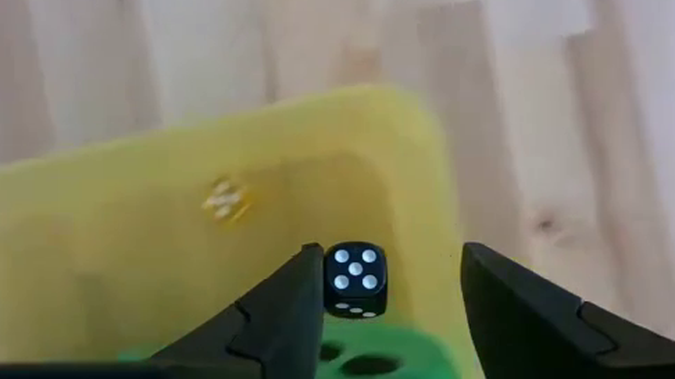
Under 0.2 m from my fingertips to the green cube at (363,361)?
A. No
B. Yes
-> B
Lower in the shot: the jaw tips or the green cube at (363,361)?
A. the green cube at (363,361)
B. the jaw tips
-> A
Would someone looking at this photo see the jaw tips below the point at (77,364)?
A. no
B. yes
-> A
